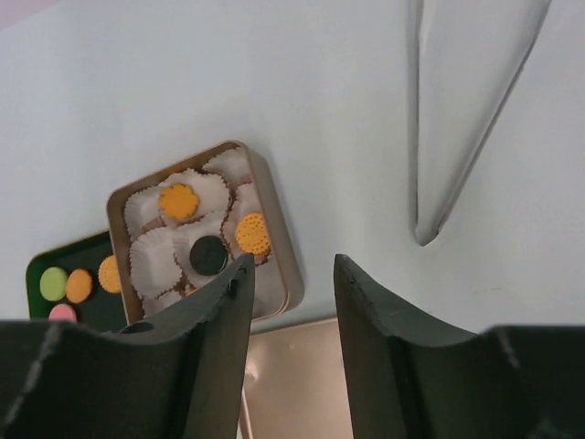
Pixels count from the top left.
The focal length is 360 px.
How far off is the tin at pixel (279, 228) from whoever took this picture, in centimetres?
Approximately 37.5 centimetres.
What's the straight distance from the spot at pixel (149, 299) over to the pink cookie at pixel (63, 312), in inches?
Approximately 6.1 inches.
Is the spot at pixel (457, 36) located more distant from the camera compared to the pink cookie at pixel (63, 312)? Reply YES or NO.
NO.
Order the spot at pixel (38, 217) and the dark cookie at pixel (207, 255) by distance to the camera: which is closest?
The dark cookie at pixel (207, 255).
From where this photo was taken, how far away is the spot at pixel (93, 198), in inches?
Approximately 19.0 inches.
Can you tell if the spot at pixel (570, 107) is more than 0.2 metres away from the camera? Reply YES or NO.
YES.
